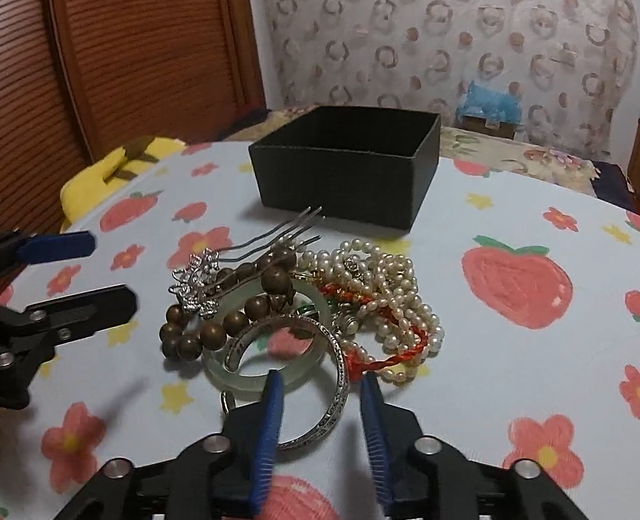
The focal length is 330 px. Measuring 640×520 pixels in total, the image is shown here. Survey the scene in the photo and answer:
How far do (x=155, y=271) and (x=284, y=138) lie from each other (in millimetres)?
160

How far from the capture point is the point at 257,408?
0.09 meters

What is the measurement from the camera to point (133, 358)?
0.17m

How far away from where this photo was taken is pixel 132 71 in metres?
0.78

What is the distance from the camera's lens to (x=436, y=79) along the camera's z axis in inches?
68.26

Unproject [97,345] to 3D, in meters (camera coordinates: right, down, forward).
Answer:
(-0.150, 0.053, 0.182)

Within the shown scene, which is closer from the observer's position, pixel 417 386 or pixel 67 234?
pixel 417 386

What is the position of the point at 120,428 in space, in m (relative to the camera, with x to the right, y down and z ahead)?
(-0.106, 0.085, 0.135)

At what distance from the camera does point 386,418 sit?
86 millimetres

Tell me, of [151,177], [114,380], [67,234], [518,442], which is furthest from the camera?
[151,177]

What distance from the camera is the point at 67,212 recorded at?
514 mm

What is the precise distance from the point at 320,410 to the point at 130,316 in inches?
3.84

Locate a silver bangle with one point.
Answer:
(324,400)

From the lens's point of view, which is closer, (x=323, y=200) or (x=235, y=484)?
(x=235, y=484)

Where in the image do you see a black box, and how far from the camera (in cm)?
(351,162), 21.8 cm

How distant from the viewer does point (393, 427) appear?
0.269 ft

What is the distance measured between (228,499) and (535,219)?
0.28 meters

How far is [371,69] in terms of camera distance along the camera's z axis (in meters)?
1.86

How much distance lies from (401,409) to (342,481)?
0.05 m
